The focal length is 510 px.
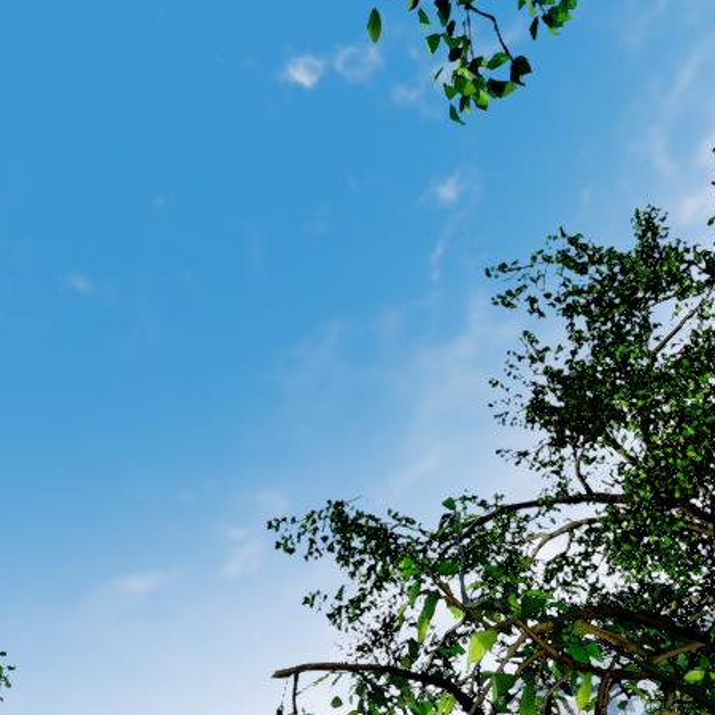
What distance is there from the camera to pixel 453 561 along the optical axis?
1831 cm

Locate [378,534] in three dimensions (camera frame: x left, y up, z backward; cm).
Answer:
(-55, -491, -1420)

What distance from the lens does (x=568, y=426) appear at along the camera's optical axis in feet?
47.1

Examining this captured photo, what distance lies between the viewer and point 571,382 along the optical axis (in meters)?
12.8

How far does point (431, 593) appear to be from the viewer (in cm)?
210

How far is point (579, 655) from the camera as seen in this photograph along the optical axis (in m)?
2.21

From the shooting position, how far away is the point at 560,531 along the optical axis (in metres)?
17.4

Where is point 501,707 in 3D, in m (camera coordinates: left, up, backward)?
(-0.96, -2.37, -3.53)

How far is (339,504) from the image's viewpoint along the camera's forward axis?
13607mm

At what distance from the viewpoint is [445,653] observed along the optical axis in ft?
10.1

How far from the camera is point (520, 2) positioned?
351 cm

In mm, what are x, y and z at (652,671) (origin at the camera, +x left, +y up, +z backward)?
(-868, -931, -1564)
